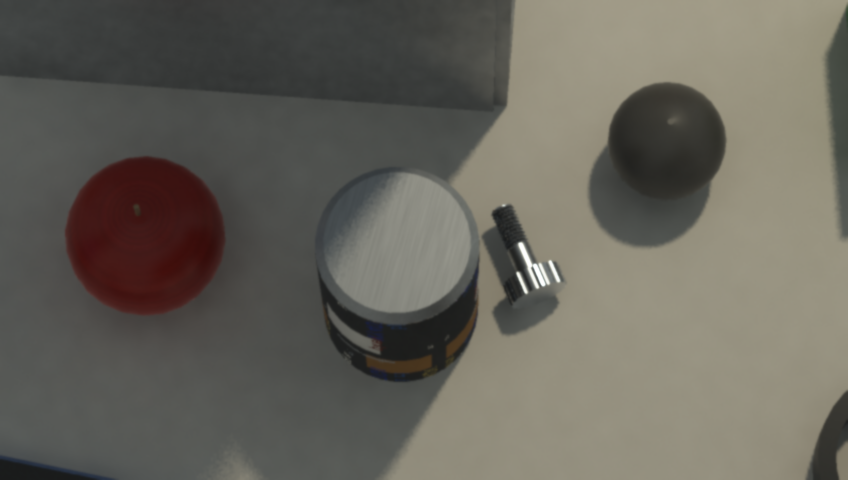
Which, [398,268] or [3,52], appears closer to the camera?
[398,268]

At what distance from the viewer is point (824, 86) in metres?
1.547

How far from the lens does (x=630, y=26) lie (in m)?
1.557

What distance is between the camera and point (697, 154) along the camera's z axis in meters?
1.485

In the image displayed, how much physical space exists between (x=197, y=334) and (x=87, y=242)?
81mm

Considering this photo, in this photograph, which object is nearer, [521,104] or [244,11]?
[244,11]

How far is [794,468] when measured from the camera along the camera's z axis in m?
1.490

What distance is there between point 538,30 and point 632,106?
8.6 centimetres

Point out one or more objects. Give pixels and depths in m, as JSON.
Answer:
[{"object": "can", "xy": [398, 273], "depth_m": 1.406}, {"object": "ball", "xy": [666, 141], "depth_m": 1.481}]

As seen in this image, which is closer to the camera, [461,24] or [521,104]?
[461,24]

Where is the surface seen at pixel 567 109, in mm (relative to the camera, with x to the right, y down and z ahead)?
(70, -64, 1545)

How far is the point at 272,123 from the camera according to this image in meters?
1.544

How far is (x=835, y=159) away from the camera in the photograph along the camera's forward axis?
1535mm

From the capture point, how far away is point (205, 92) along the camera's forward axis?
1549 mm

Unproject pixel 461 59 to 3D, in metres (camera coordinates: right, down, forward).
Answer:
(0.018, -0.085, 1.479)

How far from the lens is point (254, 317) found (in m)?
1.515

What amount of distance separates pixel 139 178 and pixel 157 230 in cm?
2.8
